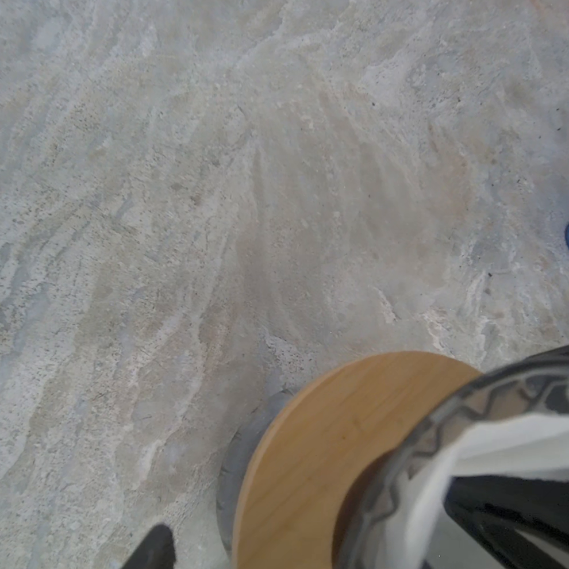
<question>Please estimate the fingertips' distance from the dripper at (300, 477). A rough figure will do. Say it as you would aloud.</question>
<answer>Three centimetres.</answer>
